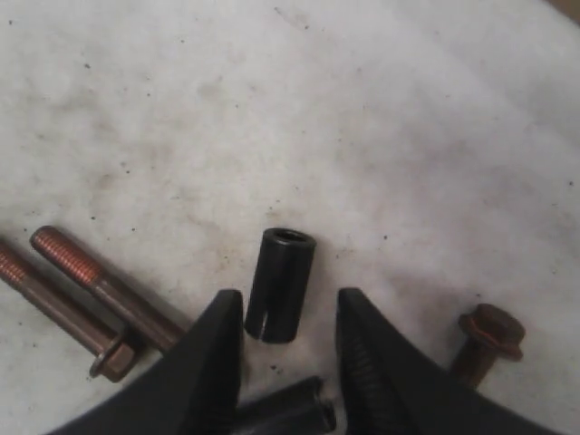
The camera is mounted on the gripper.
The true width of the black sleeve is 0.7 inches.
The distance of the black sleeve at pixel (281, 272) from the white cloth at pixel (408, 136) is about 2.4 inches.
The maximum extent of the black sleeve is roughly 1.5 inches.
